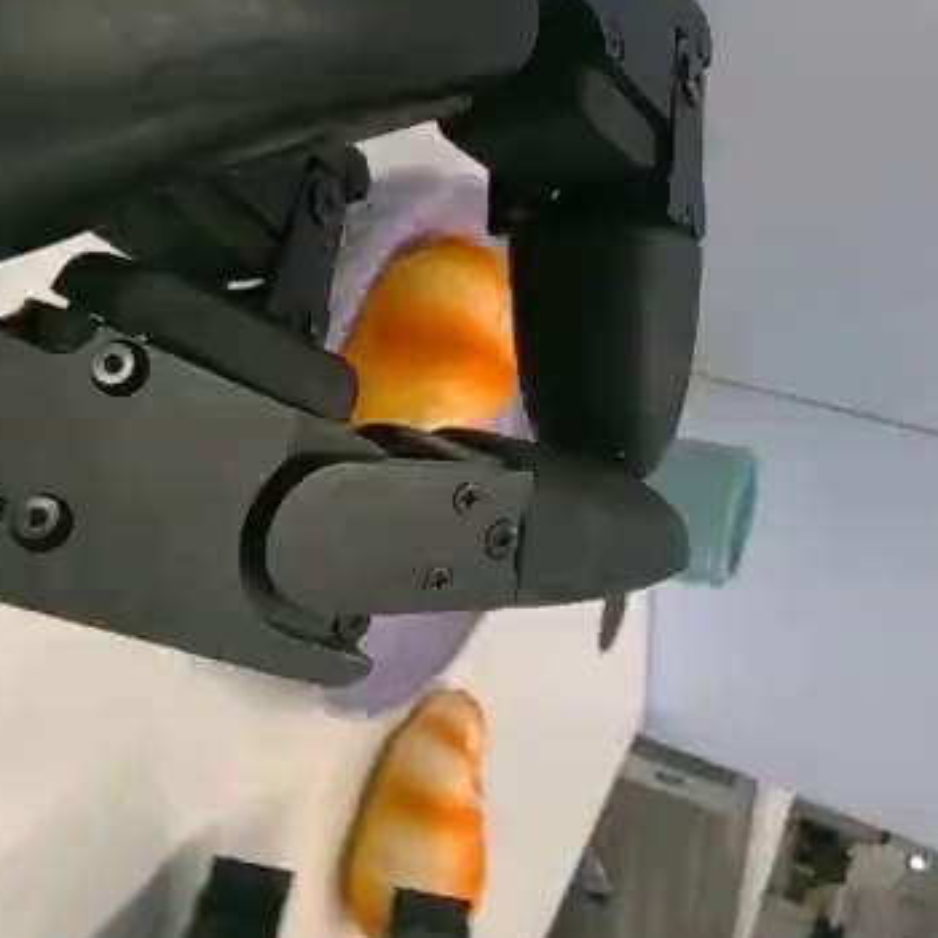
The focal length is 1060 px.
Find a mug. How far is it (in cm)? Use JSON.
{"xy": [708, 510], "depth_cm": 57.0}
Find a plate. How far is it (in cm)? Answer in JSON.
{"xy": [414, 663], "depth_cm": 42.3}
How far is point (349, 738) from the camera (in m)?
0.431
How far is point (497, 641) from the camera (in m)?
0.557
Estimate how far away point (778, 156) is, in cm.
59.7
